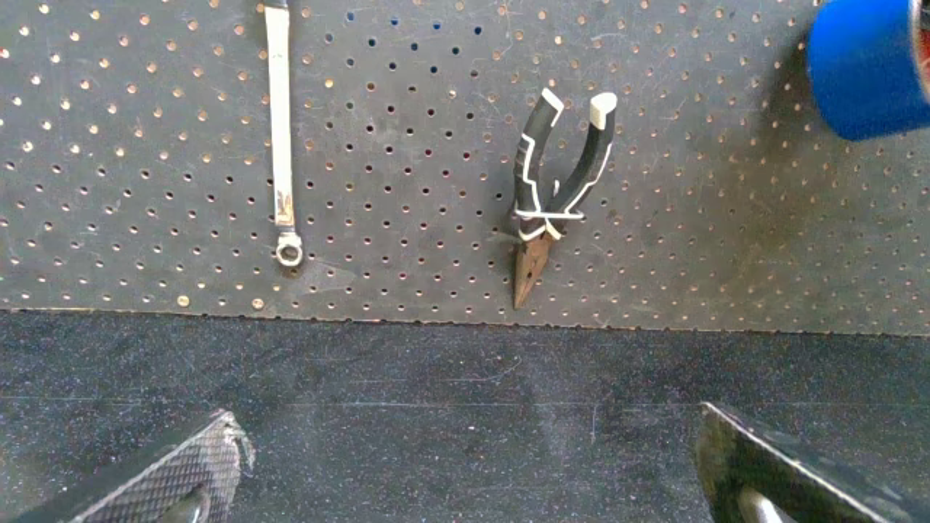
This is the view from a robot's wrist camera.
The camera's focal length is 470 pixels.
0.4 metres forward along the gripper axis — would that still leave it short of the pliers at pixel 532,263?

no

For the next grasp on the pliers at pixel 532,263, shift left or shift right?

right

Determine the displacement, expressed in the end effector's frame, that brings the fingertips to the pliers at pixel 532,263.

right 0.041 metres, down 0.080 metres, forward 0.240 metres

